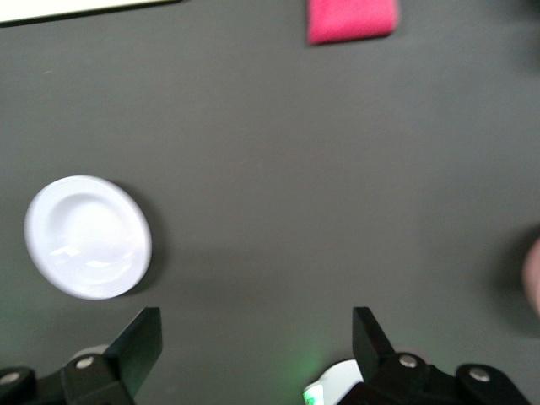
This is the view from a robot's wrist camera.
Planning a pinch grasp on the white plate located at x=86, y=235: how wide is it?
22.3 centimeters

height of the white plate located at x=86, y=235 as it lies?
3.4 centimeters

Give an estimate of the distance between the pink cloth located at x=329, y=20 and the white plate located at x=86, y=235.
53.1 centimeters

